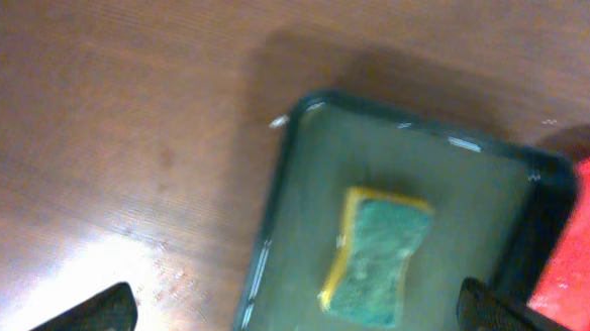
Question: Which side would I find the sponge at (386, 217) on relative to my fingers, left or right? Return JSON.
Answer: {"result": "right"}

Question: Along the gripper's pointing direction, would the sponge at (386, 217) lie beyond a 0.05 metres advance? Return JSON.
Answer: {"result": true}

